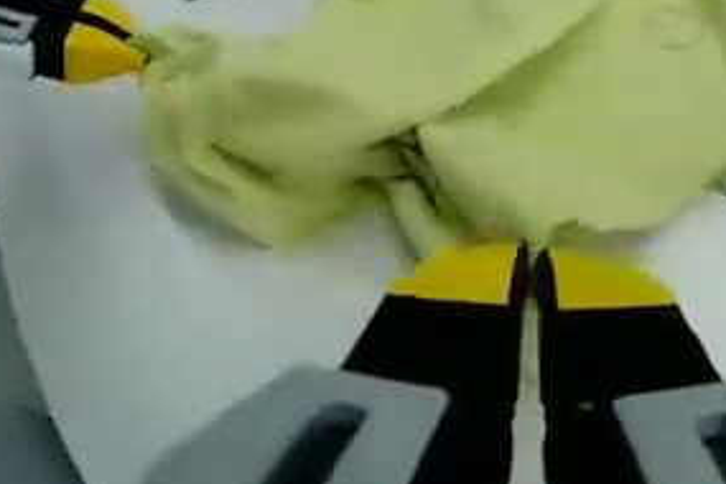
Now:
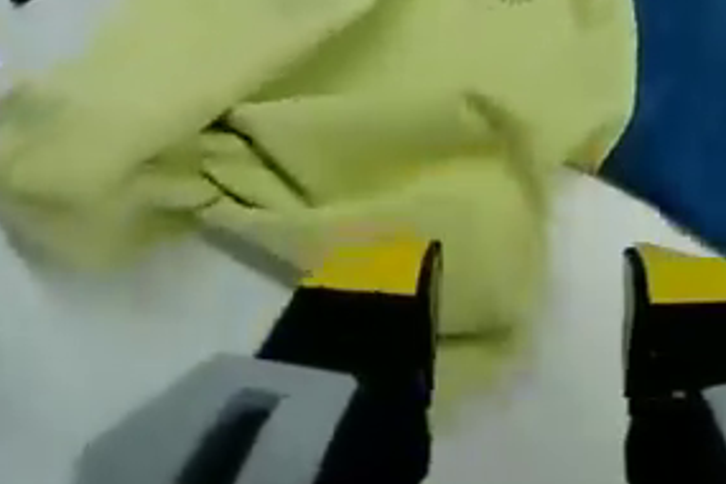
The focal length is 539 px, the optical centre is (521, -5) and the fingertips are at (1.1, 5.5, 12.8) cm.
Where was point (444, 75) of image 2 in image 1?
[612, 104]
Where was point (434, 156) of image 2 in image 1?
[596, 174]
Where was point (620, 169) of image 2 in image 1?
out of view
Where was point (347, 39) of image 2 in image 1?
[529, 67]
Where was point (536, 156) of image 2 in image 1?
[683, 179]
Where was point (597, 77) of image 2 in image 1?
out of view
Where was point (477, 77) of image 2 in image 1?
[640, 109]
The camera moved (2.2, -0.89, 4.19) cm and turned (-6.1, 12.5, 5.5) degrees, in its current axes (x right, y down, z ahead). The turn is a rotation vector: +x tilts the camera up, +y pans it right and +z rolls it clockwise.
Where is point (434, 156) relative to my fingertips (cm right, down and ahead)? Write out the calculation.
Same point in image 1: (596, 174)
Lens distortion: too large to triangulate
Estimated depth ~ 15.9 cm
Right of the camera ~ -2.7 cm
Down from the camera ~ 4.9 cm
Offset = (right, down, depth) - fingertips = (-2.7, 4.9, 15.9) - (1.1, 5.5, 12.8) = (-3.8, -0.6, 3.1) cm
Between the fingers? no
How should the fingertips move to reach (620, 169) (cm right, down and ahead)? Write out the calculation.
Same point in image 1: out of view, so can't triangulate
Estimated depth ~ 17.3 cm
Right of the camera ~ 3.3 cm
Down from the camera ~ 5.9 cm
Offset = (right, down, depth) - fingertips = (3.3, 5.9, 17.3) - (1.1, 5.5, 12.8) = (2.2, 0.4, 4.5) cm
Between the fingers? no
